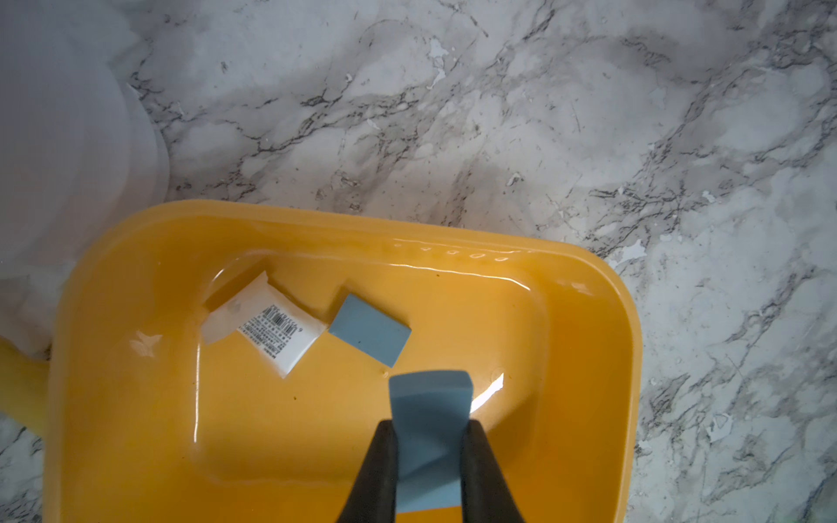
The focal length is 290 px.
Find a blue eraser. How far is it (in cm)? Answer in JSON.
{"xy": [364, 327], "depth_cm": 17.9}
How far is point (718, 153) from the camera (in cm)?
22.8
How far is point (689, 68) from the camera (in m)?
0.221
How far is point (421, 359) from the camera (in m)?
0.193
